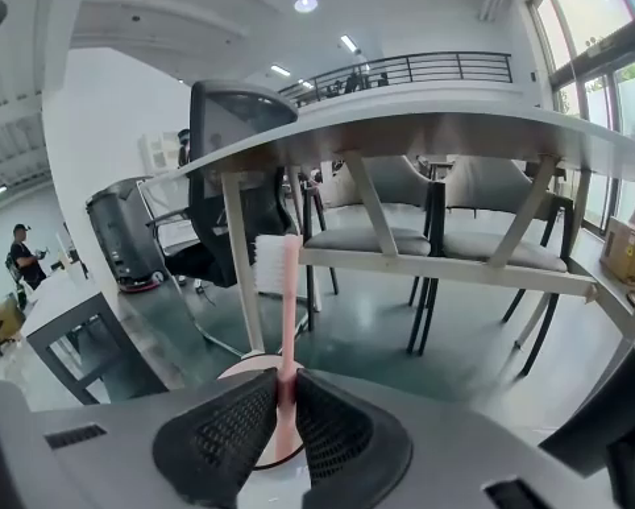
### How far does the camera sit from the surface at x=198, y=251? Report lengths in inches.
28.6 inches

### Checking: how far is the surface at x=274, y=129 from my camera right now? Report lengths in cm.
24.0 centimetres

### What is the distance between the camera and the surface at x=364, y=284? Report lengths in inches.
50.3 inches

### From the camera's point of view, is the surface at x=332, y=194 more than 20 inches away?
yes

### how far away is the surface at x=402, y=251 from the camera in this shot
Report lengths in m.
0.564 metres

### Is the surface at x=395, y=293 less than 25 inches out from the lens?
no

